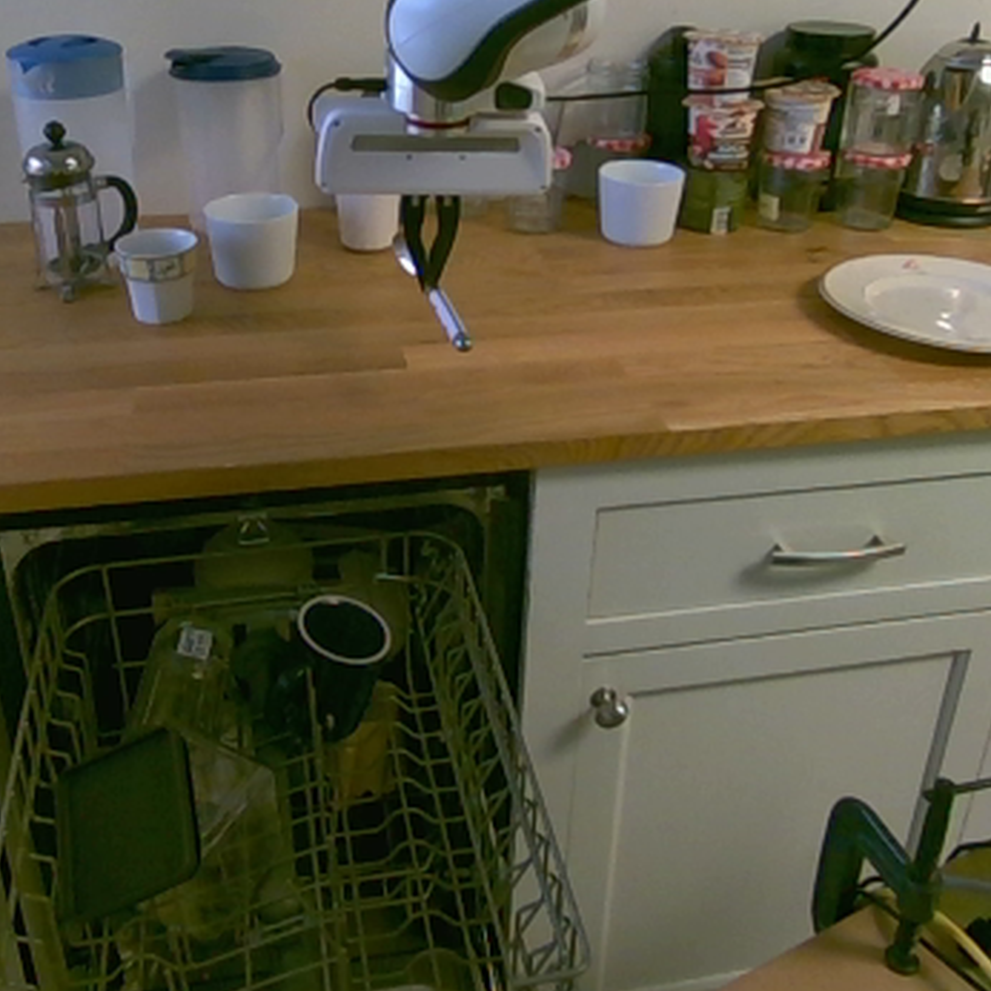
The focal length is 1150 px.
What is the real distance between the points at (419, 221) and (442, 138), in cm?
8.1
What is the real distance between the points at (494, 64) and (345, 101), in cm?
21.5
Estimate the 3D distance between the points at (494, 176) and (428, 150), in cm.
6.2
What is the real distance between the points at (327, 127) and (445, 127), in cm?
9.8
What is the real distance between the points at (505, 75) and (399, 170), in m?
0.188
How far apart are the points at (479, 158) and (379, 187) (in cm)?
8.9
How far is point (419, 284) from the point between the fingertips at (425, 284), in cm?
1.3
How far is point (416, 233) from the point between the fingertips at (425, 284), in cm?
5.9
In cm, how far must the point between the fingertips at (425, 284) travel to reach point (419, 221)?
7.0
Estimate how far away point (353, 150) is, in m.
0.970
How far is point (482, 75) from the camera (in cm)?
78.4
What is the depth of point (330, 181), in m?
0.984
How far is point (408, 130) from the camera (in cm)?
95.9
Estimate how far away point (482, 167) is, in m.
0.982
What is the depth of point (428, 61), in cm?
78.7
